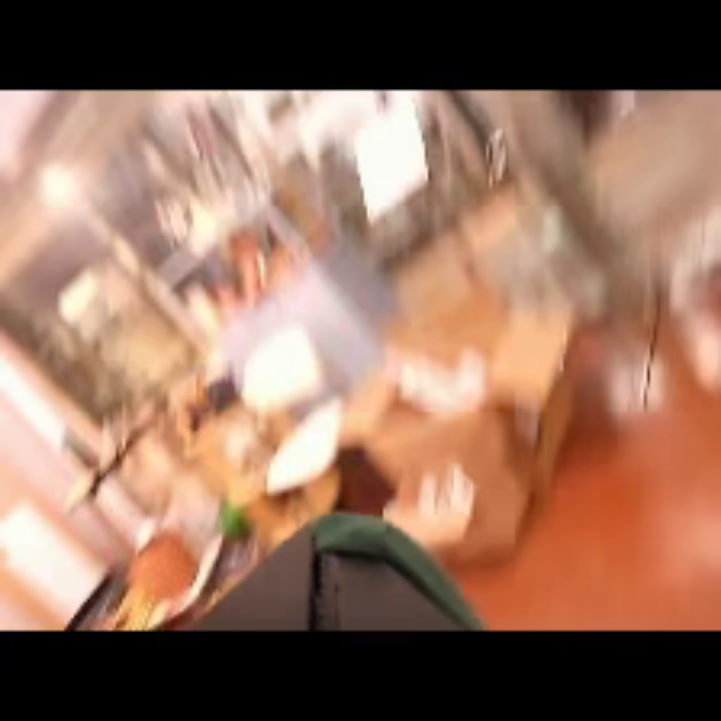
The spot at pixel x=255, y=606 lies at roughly 14.0 centimetres from the camera.
